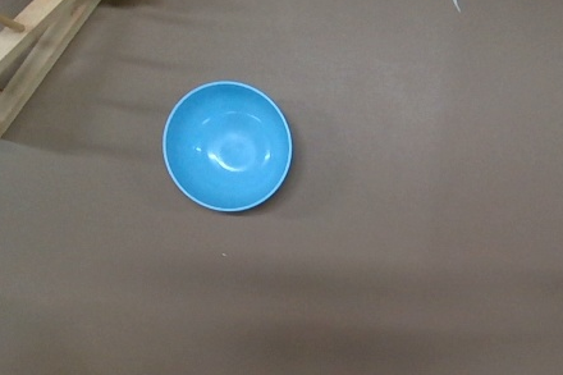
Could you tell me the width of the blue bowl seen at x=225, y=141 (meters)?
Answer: Approximately 0.134 m.
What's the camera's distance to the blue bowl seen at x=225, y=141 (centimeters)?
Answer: Approximately 55.2 cm.
